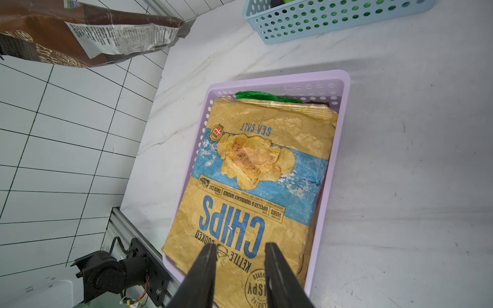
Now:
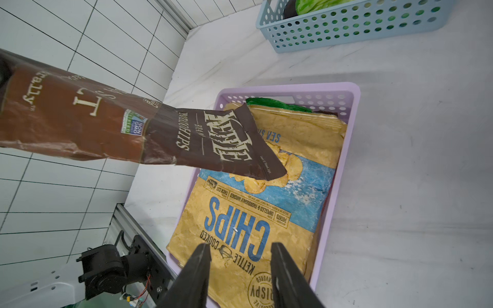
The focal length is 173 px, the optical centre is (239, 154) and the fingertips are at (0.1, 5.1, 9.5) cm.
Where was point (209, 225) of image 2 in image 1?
[204, 225]
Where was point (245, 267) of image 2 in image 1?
[241, 265]
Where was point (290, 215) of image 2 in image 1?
[284, 210]
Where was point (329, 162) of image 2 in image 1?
[321, 153]
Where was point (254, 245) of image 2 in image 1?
[250, 242]
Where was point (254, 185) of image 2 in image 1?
[247, 181]
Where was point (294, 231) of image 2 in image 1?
[289, 226]
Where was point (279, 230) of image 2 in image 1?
[274, 225]
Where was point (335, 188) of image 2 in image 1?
[328, 179]
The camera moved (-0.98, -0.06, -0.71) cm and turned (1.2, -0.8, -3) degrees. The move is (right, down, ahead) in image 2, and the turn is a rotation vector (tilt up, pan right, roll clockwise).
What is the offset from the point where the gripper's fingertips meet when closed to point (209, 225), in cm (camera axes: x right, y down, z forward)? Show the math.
Same point in image 1: (204, 225)
Lens distortion: small
Without the rotation = (204, 225) rotated by (-1.2, 0.8, 3) degrees = (202, 227)
Parallax in x = 202 - 209 = -7 px, too small to triangulate
Depth by eye ~ 28.9 cm
Right of the camera ~ -5.0 cm
Down from the camera ~ 11.2 cm
Offset = (right, down, depth) - fingertips = (-5.0, 11.2, 28.9) - (0.1, 5.1, 9.5) = (-5.1, 6.1, 19.4) cm
Between the fingers? no
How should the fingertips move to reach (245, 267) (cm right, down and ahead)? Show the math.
Same point in image 1: (241, 265)
Lens distortion: small
Without the rotation = (241, 265) rotated by (-1.2, 0.8, 3) degrees = (237, 270)
Parallax in x = 237 - 245 = -8 px, too small to triangulate
Depth by eye ~ 24.5 cm
Right of the camera ~ 0.8 cm
Down from the camera ~ 15.0 cm
Offset = (right, down, depth) - fingertips = (0.8, 15.0, 24.5) - (0.1, 5.1, 9.5) = (0.7, 9.9, 15.0) cm
Between the fingers? no
